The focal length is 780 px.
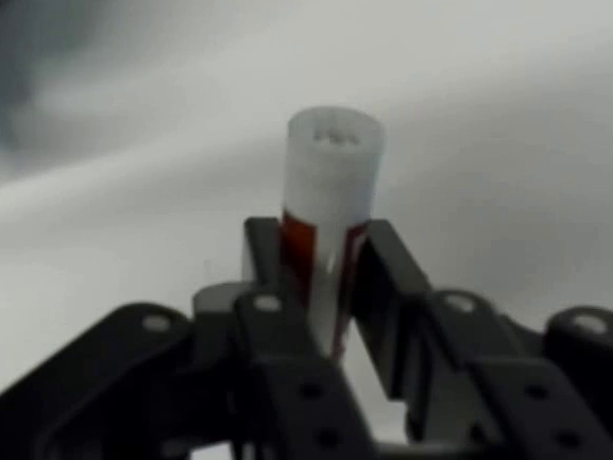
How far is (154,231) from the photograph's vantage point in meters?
0.264

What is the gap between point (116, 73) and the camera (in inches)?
9.74

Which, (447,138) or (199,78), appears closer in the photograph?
(199,78)

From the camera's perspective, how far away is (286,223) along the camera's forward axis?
0.540 feet

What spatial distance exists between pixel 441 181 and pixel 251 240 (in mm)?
135

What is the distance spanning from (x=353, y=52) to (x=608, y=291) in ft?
0.411

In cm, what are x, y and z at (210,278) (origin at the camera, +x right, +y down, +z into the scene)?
(-3.4, 1.7, 27.2)

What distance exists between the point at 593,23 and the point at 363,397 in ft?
0.488

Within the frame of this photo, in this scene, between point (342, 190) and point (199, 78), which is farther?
point (199, 78)

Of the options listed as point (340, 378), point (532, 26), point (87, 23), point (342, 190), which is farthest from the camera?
point (532, 26)

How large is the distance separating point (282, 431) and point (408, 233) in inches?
7.59

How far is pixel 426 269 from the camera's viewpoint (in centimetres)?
28.4

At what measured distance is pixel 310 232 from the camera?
0.535 feet

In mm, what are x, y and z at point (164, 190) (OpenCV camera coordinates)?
(-48, -13, 261)

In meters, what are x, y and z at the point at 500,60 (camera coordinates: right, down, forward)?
(0.063, -0.056, 0.269)

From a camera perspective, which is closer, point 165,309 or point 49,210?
point 165,309

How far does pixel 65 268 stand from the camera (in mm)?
262

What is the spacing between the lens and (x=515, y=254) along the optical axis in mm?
289

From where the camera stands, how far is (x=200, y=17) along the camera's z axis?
24.7 centimetres

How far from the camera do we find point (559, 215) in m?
0.287

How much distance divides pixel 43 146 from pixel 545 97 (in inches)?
6.63

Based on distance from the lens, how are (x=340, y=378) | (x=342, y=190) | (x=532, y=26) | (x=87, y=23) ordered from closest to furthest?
(x=340, y=378) < (x=342, y=190) < (x=87, y=23) < (x=532, y=26)

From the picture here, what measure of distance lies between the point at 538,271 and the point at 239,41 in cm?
13.2
